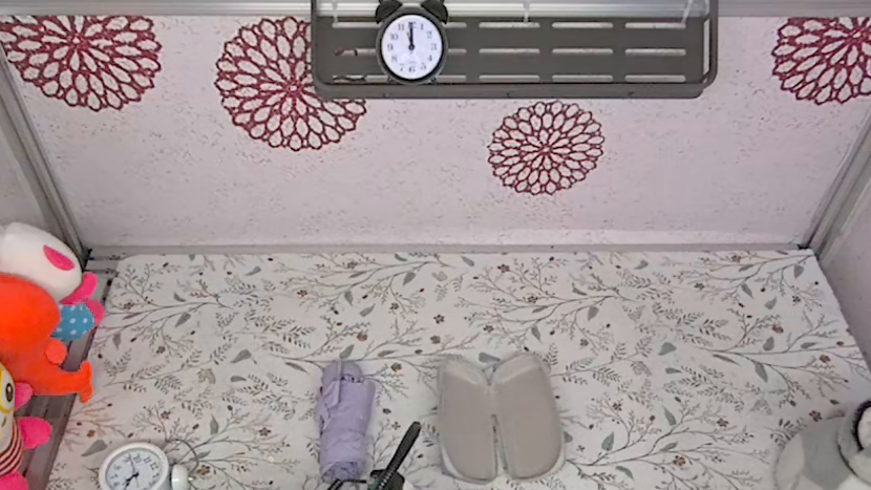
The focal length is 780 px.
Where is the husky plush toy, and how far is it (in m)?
(853, 482), 0.860 m
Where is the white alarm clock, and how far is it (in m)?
(137, 481), 0.947 m
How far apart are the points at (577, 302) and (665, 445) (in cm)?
26.1
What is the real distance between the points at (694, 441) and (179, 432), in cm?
67.8
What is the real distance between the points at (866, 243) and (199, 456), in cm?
102.4
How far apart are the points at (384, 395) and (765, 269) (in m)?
0.637
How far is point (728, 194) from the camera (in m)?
1.222
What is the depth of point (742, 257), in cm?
124.0
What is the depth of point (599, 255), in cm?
124.2
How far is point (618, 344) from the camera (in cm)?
112.9
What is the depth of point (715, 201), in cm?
123.3
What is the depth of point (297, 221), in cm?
124.5
